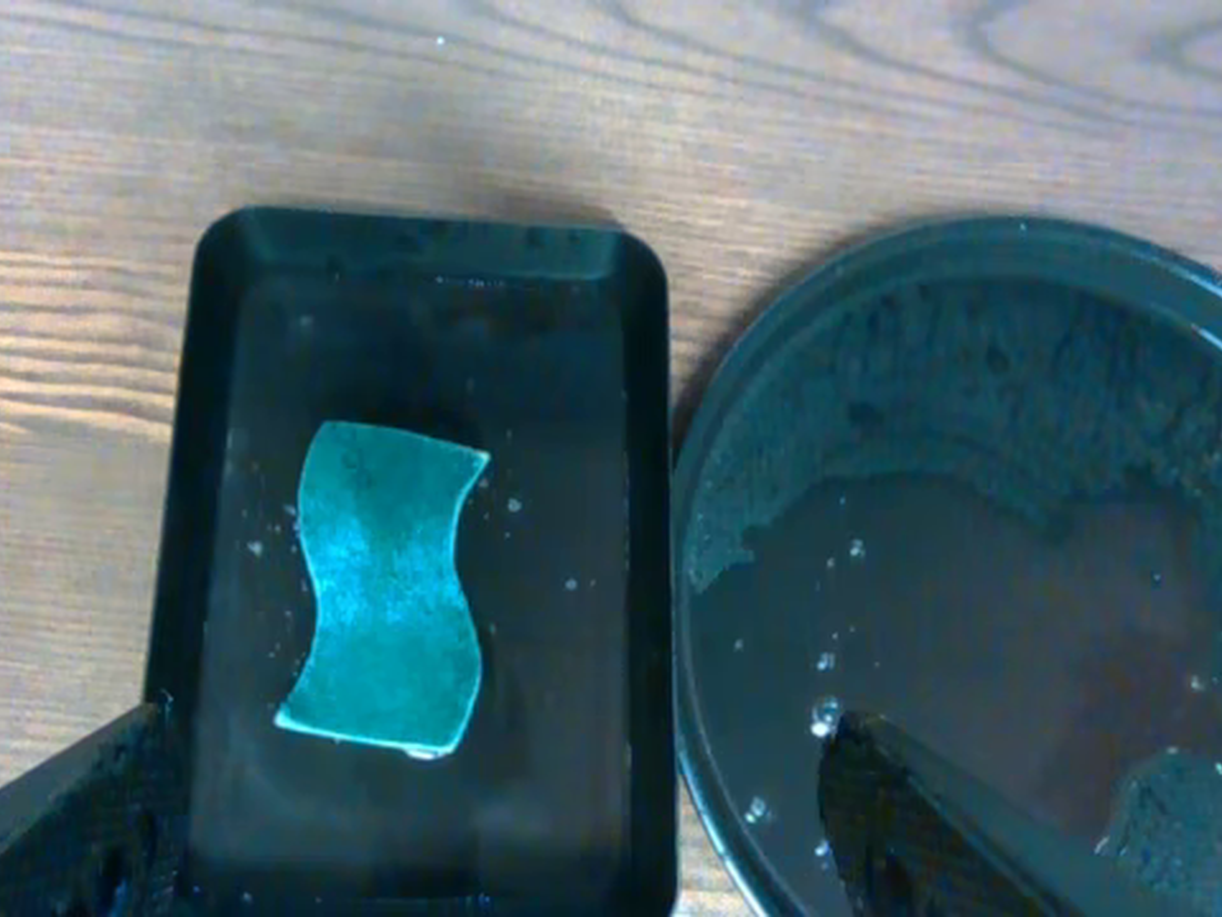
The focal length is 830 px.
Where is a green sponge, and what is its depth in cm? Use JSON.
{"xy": [385, 587], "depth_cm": 30.4}
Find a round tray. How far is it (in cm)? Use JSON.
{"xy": [1213, 334], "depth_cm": 38.4}
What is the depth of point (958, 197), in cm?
40.2
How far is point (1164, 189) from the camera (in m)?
0.413
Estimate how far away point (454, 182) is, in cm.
38.1
